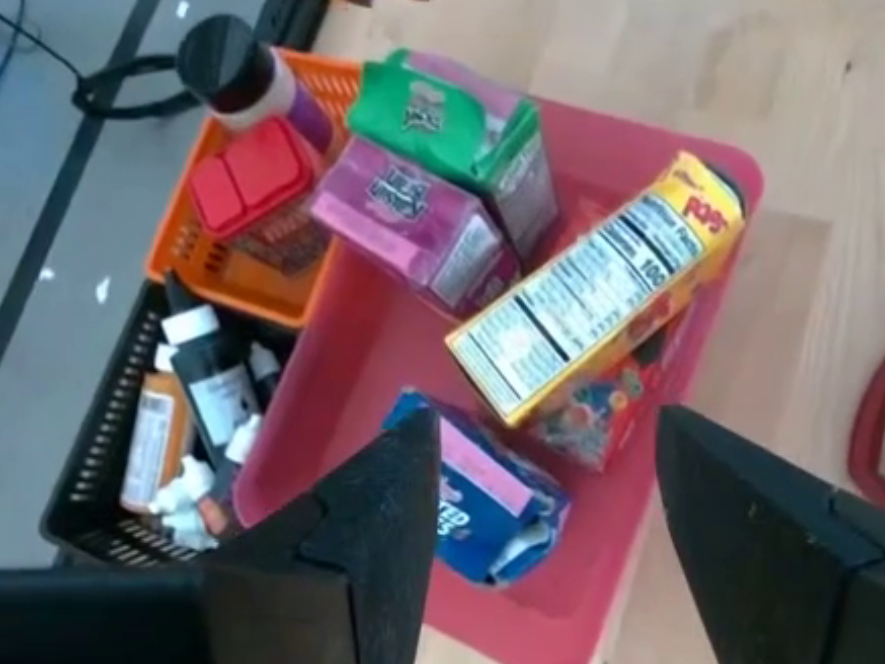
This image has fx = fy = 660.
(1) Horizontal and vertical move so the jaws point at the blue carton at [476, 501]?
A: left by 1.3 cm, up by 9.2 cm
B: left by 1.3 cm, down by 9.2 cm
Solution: B
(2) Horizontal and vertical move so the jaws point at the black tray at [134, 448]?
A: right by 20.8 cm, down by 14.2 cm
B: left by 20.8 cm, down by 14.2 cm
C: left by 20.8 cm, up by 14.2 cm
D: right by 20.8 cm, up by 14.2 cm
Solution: B
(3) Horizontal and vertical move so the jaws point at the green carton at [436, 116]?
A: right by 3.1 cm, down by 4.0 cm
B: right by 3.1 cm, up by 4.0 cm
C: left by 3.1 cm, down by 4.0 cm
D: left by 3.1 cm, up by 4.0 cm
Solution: D
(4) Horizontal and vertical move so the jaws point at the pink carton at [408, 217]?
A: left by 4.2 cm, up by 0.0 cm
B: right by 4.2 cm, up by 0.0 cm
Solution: A
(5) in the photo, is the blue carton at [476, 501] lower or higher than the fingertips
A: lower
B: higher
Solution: A
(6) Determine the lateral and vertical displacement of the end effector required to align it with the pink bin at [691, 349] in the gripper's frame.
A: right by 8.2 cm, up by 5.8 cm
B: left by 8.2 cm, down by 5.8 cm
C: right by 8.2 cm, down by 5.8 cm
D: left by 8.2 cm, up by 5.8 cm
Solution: C
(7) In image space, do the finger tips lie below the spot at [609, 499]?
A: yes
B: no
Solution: B
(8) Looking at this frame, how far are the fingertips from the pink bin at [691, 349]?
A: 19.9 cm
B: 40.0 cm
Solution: A
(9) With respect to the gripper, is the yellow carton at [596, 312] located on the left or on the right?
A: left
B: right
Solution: B
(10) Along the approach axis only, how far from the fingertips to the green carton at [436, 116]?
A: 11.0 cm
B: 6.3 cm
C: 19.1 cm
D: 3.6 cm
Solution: C
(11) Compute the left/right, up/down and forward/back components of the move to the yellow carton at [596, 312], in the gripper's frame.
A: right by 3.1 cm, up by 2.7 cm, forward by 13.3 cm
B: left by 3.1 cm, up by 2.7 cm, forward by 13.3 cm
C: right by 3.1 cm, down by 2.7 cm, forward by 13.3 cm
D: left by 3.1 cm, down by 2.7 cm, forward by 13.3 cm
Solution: C
